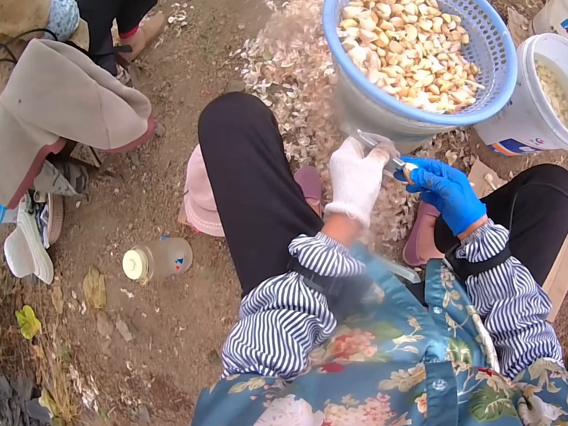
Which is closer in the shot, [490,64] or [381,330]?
[381,330]

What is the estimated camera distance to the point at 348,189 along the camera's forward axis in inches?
13.90

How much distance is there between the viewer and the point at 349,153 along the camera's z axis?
371 mm

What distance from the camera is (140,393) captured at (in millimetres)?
838

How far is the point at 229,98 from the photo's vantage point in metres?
0.381

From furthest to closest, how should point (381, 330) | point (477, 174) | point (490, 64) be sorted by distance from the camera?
point (477, 174)
point (490, 64)
point (381, 330)

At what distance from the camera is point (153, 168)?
868mm

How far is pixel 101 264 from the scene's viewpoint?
0.869 metres

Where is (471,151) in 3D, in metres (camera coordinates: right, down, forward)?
(0.540, -0.198, 0.729)

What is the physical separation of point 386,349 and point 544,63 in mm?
879

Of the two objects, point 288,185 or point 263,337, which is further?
point 288,185

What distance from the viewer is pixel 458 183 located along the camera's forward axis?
0.343 metres

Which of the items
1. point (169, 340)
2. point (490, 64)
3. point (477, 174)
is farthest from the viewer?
point (169, 340)

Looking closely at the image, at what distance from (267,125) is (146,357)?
2.789 feet

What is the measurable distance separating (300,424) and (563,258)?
107.8 centimetres

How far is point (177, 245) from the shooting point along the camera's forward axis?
32.52 inches

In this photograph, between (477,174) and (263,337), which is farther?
(477,174)

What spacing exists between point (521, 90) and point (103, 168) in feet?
3.628

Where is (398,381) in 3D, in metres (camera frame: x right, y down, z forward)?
(0.093, 0.148, 0.212)

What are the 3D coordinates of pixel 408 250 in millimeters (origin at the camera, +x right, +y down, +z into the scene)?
(322, 96, 714)

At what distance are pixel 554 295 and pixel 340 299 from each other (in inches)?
35.60

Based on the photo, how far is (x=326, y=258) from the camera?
341mm

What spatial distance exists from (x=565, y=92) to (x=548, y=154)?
1.002 feet
